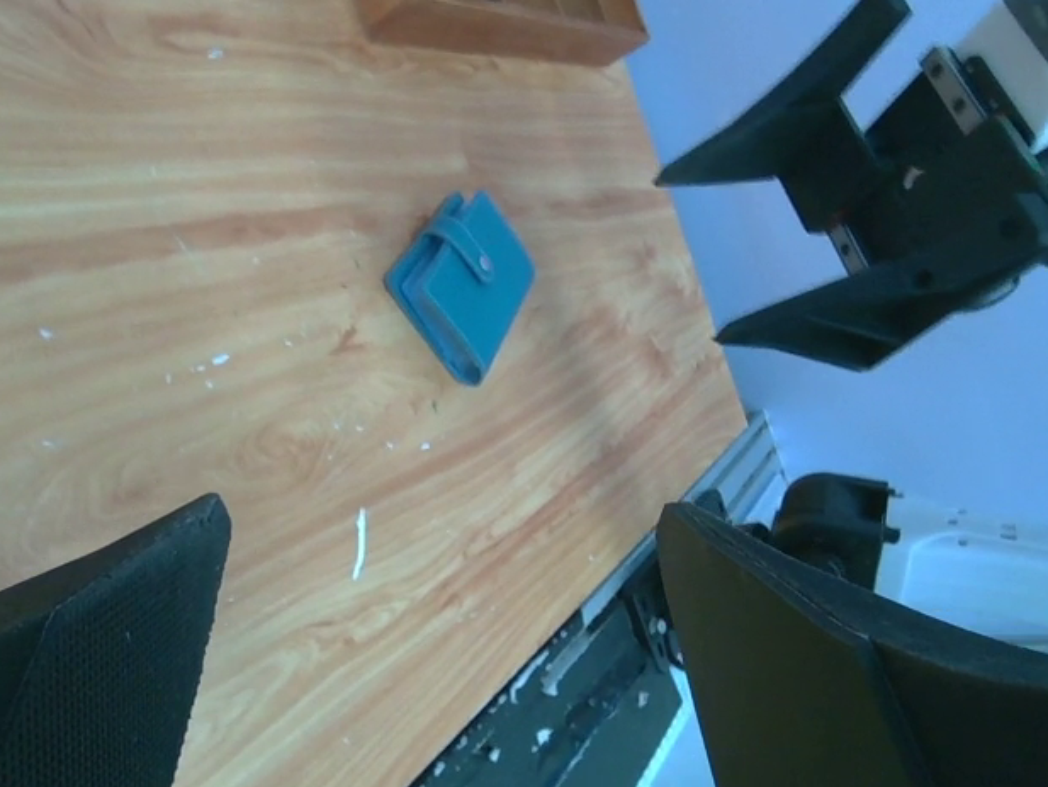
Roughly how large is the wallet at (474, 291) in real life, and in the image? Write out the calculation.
True size ≈ 7.9 cm
Endpoints: (426, 226), (506, 335)
Size in pixels = √((506 − 426)² + (335 − 226)²) = 135 px
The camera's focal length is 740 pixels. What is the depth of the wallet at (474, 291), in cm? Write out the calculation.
Depth = focal length × true size / size in pixels = 740 × 7.9 / 135 = 43.3 cm
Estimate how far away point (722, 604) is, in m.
0.115
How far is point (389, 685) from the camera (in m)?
0.342
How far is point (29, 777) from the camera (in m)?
0.079
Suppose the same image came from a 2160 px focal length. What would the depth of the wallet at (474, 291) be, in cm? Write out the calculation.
Depth = focal length × true size / size in pixels = 2160 × 7.9 / 135 = 126.4 cm
